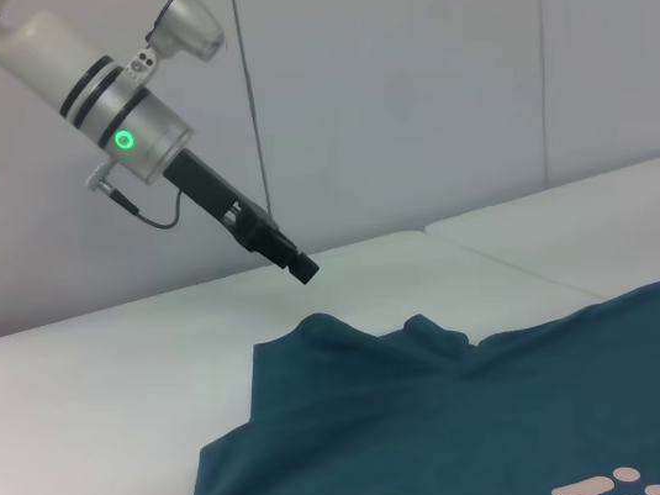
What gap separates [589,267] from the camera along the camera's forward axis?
2.386 ft

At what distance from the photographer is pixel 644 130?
3.500 ft

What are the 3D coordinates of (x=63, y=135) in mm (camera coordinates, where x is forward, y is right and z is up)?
(799, -284, 120)

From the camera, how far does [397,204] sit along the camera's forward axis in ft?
3.15

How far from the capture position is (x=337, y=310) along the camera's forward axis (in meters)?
0.72

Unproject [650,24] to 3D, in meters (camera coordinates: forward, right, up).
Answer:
(1.025, 0.427, 0.297)

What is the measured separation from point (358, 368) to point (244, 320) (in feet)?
0.60

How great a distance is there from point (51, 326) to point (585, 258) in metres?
0.56

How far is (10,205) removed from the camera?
0.80m

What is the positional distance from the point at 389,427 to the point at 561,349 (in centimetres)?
15.8

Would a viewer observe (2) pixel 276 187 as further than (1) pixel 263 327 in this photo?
Yes

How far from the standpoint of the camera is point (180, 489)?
1.552 ft

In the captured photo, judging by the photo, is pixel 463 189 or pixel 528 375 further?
pixel 463 189

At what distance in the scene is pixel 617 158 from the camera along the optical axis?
1063mm

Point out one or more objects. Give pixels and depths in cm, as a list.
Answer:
- pale wall [404,91]: 92.6 cm

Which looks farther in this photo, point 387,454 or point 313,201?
point 313,201

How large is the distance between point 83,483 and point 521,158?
2.352 ft

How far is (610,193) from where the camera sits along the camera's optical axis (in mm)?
946
